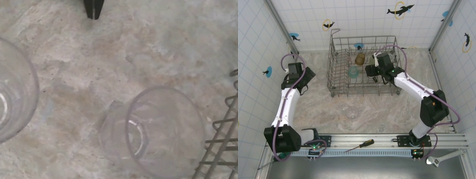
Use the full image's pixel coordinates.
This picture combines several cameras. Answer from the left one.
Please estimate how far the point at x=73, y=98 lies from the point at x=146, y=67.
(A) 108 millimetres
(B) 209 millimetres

A

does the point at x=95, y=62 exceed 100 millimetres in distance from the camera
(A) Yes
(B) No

A

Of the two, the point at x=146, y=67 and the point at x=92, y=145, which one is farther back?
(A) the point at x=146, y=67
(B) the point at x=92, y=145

A

